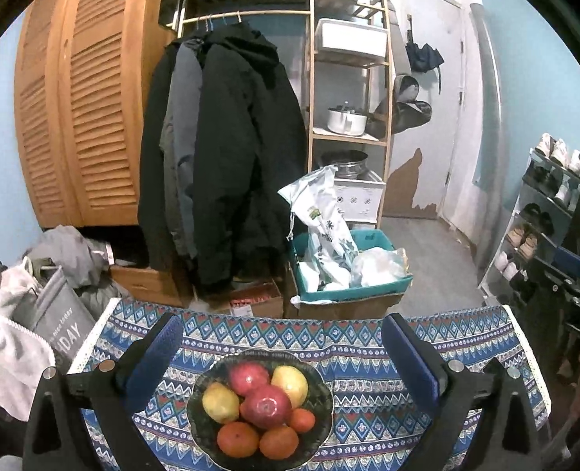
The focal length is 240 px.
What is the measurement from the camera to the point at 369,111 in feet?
3.064

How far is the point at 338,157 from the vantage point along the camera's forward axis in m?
0.953

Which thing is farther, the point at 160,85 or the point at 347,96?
the point at 347,96

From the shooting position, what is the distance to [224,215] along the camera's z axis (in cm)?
59.6

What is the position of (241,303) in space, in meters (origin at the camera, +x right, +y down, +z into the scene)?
(-0.175, 0.244, 0.828)

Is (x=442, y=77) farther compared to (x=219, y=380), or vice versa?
(x=442, y=77)

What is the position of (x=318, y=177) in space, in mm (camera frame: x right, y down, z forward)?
(82, -165, 671)

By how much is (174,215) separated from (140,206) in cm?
12.7

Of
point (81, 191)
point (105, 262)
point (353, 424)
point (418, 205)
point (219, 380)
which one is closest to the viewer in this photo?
point (353, 424)

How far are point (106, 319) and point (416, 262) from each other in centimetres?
151.5

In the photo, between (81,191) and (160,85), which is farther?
(81,191)

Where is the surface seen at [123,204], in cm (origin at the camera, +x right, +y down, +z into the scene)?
(-56.2, -11.1, 66.8)

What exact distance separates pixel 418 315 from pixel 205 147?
3.602ft

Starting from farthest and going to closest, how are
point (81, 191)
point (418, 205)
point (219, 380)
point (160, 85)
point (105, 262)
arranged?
point (418, 205) → point (105, 262) → point (81, 191) → point (160, 85) → point (219, 380)

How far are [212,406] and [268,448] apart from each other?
0.372 feet

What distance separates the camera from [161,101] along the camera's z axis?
51.1 cm

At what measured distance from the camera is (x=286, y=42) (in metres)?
0.800

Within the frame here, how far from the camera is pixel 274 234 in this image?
0.713 meters

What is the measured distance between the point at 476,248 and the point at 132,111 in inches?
81.80

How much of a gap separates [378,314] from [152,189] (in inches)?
31.19

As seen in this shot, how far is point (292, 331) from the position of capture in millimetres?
482

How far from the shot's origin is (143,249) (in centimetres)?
90.3

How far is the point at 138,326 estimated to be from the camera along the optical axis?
45.2 cm
